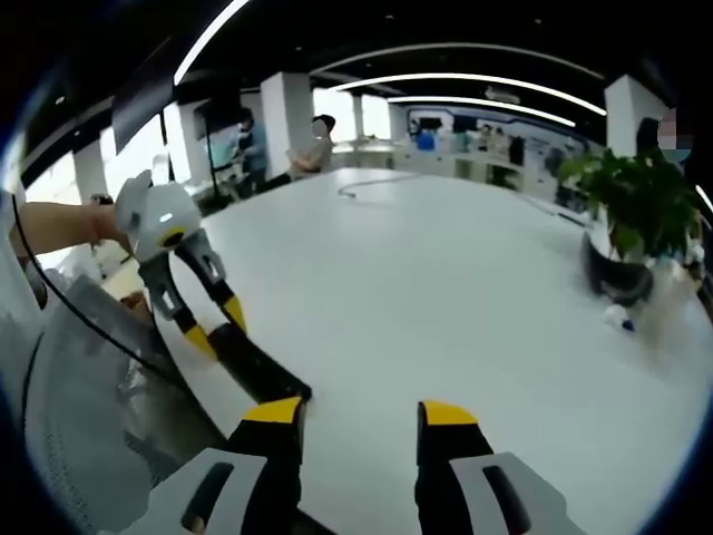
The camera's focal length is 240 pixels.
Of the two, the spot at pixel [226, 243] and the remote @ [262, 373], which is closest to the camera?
the remote @ [262, 373]
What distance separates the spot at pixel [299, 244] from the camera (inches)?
17.1in
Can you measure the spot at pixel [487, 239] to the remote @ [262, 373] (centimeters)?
44.9cm
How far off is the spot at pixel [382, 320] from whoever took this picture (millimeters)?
262mm
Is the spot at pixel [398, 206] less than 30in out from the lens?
yes
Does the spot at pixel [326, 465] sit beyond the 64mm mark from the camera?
yes
